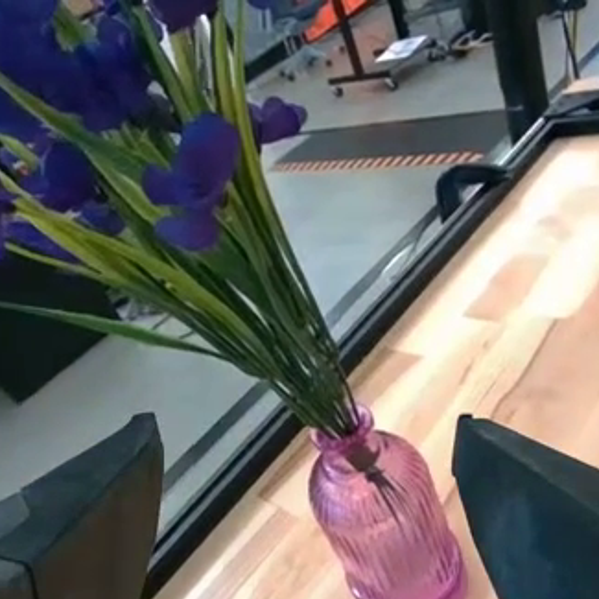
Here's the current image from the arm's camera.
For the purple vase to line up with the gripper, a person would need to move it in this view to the left.
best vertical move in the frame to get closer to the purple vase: down
